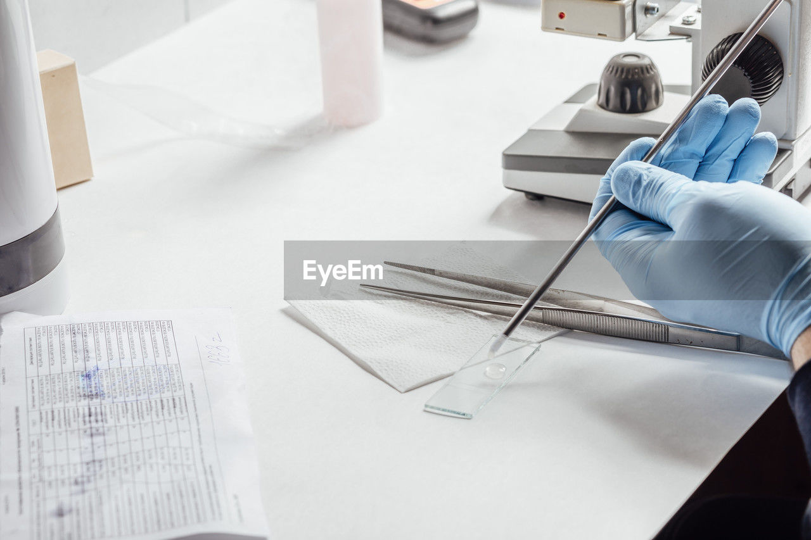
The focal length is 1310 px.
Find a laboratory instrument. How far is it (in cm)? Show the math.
Position in the image: (585, 313)
Edges: (364, 283), (782, 355)
Apparent size = √((782 - 364)² + (355 - 283)²) = 424 px
Real size ≈ 22.8 cm
Depth = focal length × real size / apparent size = 1310 × 22.8 / 424 = 70.4 cm
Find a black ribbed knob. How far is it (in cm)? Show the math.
Position in the image: (747, 69)
Edges: (703, 67), (782, 74)
Apparent size = √((782 - 703)² + (74 - 67)²) = 79 px
Real size ≈ 4.7 cm
Depth = focal length × real size / apparent size = 1310 × 4.7 / 79 = 77.9 cm
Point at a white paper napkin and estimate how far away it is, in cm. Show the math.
Position in the image: (414, 323)
Edges: (321, 331), (555, 328)
Apparent size = √((555 - 321)² + (331 - 328)²) = 234 px
Real size ≈ 12.8 cm
Depth = focal length × real size / apparent size = 1310 × 12.8 / 234 = 71.7 cm
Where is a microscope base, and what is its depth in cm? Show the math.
Position in the image: (594, 155)
Edges: (504, 152), (808, 167)
Apparent size = √((808 - 504)² + (167 - 152)²) = 304 px
Real size ≈ 19.0 cm
Depth = focal length × real size / apparent size = 1310 × 19.0 / 304 = 81.9 cm
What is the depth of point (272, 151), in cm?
91.2
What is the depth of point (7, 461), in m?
0.61
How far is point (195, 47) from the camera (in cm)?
106.4
